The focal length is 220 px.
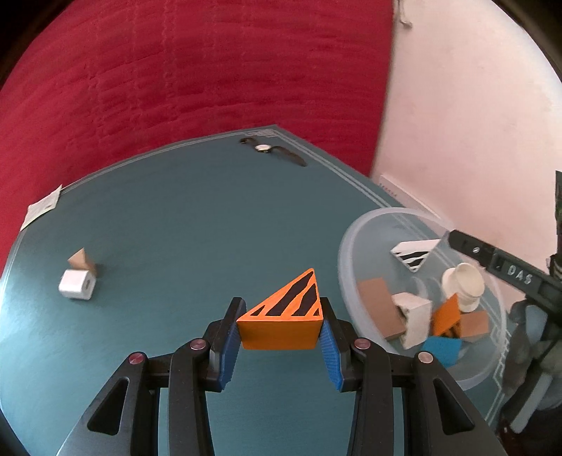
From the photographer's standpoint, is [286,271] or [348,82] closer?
[286,271]

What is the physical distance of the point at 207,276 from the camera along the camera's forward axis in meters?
0.20

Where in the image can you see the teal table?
(176, 228)

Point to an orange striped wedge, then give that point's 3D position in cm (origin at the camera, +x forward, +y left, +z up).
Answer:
[286, 317], at (9.7, -0.3, -3.4)

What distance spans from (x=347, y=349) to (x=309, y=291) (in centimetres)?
4.4

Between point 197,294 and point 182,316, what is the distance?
2.6 cm

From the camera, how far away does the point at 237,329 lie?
0.10m

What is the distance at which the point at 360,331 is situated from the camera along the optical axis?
13.9 centimetres

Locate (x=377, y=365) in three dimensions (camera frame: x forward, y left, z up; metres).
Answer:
(0.062, -0.034, -0.043)

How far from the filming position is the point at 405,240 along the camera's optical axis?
25.5cm

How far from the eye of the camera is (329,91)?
0.56 meters

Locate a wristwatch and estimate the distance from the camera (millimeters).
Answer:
[270,150], 415 millimeters

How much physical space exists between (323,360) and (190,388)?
128 mm

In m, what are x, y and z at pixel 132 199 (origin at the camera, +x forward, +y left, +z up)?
(0.290, 0.245, 0.076)

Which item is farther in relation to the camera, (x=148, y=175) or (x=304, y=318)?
(x=148, y=175)

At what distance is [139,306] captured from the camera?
0.17 metres

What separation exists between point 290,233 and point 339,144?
2.087 feet

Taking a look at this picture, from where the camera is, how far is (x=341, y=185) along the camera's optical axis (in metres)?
0.34

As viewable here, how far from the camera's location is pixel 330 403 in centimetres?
12.7

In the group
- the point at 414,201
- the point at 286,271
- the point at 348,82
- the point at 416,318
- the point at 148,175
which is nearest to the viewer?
the point at 416,318
